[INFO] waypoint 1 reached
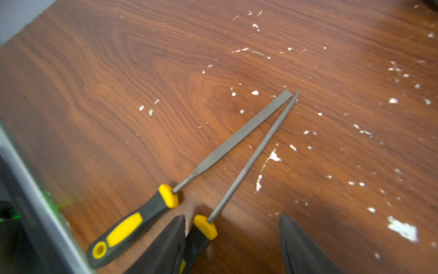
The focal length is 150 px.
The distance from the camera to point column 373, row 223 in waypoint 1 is 9.2 centimetres.
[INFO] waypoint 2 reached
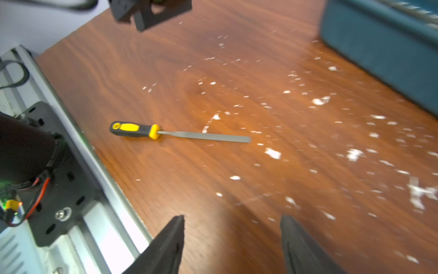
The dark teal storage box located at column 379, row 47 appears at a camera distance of 16.9 centimetres.
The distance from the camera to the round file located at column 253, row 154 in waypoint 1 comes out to 11.7 centimetres.
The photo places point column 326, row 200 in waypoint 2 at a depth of 14.9 centimetres.
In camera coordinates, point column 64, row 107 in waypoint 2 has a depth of 25.2 centimetres.
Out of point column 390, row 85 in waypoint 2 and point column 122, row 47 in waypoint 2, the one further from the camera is point column 122, row 47 in waypoint 2.
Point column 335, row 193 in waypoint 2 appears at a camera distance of 15.0 centimetres.
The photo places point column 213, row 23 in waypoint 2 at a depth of 29.3 centimetres.
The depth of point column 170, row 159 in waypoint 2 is 18.7 centimetres.
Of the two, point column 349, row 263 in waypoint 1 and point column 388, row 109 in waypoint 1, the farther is point column 388, row 109 in waypoint 1.
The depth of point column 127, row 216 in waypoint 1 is 10.0 centimetres.
